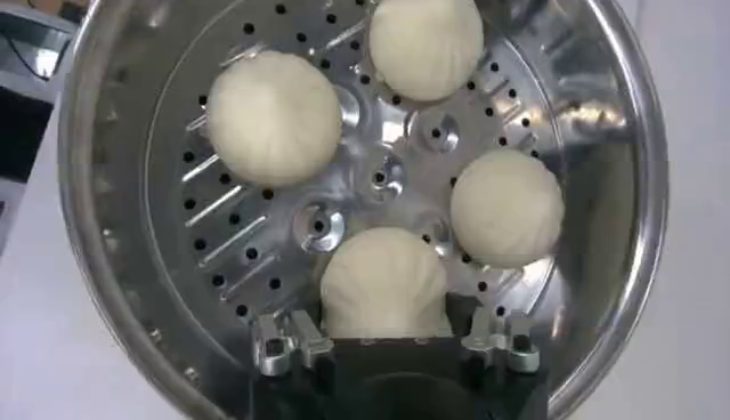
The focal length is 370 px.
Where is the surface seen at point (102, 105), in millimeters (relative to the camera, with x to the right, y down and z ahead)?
(-116, -48, 160)

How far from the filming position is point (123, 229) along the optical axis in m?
0.180

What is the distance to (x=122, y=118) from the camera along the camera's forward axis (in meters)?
0.181

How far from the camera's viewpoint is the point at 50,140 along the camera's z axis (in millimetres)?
341

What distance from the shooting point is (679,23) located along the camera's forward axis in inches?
16.41

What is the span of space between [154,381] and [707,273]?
0.488m

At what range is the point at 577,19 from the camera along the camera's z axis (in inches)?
8.38

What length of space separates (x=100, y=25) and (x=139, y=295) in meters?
0.115

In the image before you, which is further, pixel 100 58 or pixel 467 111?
pixel 467 111

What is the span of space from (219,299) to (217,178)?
7.2cm

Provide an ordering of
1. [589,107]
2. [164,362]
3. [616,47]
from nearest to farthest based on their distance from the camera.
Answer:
[164,362] < [616,47] < [589,107]

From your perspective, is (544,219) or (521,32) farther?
(521,32)

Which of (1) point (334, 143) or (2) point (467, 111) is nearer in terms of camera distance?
(1) point (334, 143)

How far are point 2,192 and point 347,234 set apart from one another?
2.844 feet

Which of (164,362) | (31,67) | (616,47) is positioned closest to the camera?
(164,362)

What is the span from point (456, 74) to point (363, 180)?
8.7 cm

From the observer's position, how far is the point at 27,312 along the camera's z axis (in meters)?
0.325

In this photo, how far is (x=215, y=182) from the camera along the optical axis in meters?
0.224

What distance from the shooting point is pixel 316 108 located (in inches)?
7.78

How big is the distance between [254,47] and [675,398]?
479 mm

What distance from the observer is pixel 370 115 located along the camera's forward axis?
0.245 meters

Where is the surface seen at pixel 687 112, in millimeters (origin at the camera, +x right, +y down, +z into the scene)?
(329, -106, 378)

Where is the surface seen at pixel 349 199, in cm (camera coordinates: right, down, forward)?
(-1.2, -1.0, 23.9)
